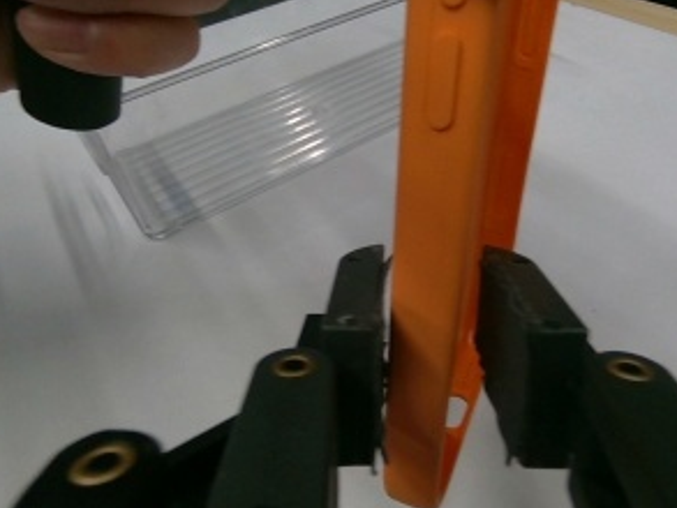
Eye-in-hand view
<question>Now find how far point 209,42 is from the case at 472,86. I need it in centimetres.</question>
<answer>42.5</answer>
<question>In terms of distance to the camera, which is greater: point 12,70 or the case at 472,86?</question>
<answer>point 12,70</answer>
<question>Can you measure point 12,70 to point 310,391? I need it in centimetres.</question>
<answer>15.5</answer>
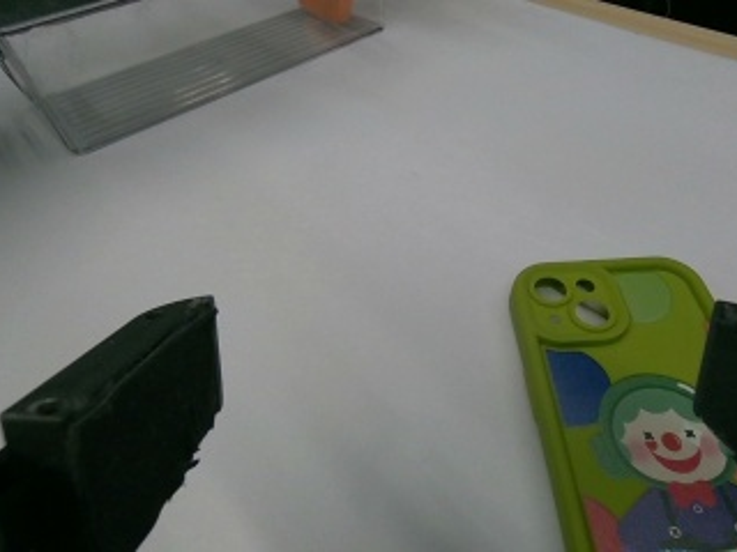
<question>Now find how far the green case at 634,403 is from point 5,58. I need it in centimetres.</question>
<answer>35.4</answer>
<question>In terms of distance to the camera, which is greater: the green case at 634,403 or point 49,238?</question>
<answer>point 49,238</answer>
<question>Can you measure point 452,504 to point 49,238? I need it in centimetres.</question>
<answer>23.8</answer>
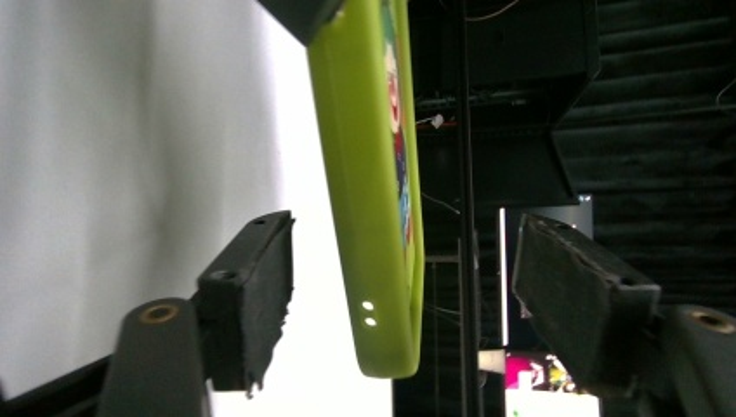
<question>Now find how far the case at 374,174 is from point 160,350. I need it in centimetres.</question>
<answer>4.6</answer>
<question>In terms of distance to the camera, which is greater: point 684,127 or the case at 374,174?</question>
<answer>point 684,127</answer>
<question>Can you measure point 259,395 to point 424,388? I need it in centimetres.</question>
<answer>201.9</answer>
